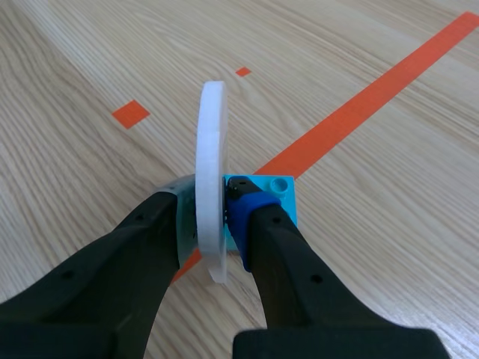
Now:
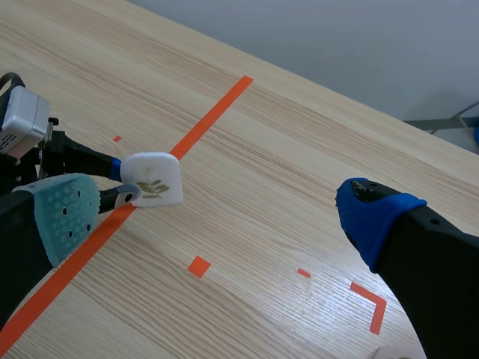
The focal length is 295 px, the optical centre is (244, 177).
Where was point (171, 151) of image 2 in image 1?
[337, 110]
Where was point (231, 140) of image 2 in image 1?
[457, 112]
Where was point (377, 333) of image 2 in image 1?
out of view
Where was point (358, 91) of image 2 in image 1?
out of view
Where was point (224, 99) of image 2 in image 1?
[433, 41]
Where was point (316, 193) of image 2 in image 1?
out of view
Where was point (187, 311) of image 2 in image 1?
out of view
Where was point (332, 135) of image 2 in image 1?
out of view
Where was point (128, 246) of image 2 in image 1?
[237, 290]
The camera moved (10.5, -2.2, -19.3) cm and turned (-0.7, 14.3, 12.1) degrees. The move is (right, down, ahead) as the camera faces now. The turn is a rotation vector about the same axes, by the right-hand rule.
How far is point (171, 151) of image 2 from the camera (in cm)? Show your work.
Match in image 1: (337, 110)
Lens distortion: small
With the camera's turn undone = (337, 110) rotated by (0.7, -14.3, -12.1) degrees = (246, 99)
Shift in x = 246 - 171 = 75 px
Pixels from centre = 246 - 244 = 2 px
Depth = (focal length * move right - pixels from centre * move ahead) / shift = (295 * 10.5 - 2 * (-19.3)) / 75 = (3097.5 - (-38.6)) / 75 = 3136.1 / 75 = 41.8 cm
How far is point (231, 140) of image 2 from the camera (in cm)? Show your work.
Match in image 1: (457, 112)
Lens distortion: small
With the camera's turn undone = (457, 112) rotated by (0.7, -14.3, -12.1) degrees = (346, 86)
Shift in x = 346 - 231 = 115 px
Pixels from centre = 346 - 244 = 102 px
Depth = (focal length * move right - pixels from centre * move ahead) / shift = (295 * 10.5 - 102 * (-19.3)) / 115 = (3097.5 - (-1968.6)) / 115 = 5066.1 / 115 = 44.1 cm
